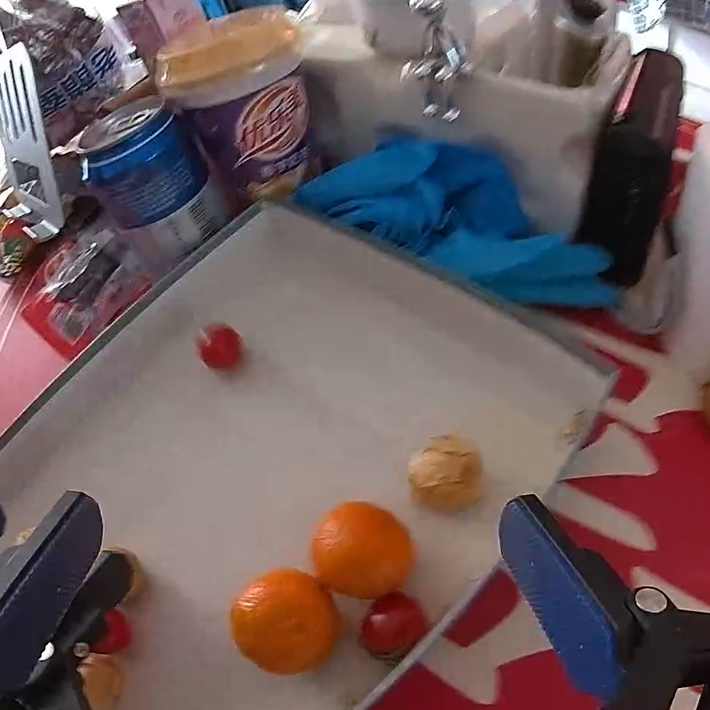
- How broad is the red tomato at column 221, row 345? (in cm) Answer in JSON.
- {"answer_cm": 2.4}
- In three-dimensional space, how far apart are the small tomato at column 389, row 618 and the red tomato at column 221, row 345? (in cm) Answer in JSON.
- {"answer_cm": 14.7}
- Is it the red tomato at column 221, row 345 or the small tomato at column 389, row 618 that's closer to the camera? Answer in JSON.
- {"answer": "small tomato"}
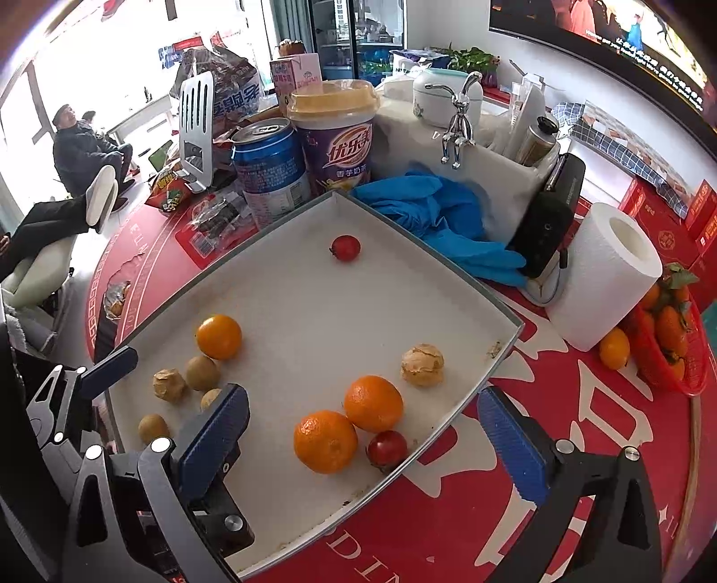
- How broad is the small red fruit? (in cm) Answer in JSON.
- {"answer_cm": 2.4}
- In three-dimensional space, how far apart are the orange kumquat at column 218, row 337 and the small red fruit at column 345, row 248? (in cm) Answer in JSON.
- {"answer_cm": 12.3}
- Is it the small red fruit or the orange kumquat that's closer to the camera? Answer in JSON.
- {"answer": "orange kumquat"}
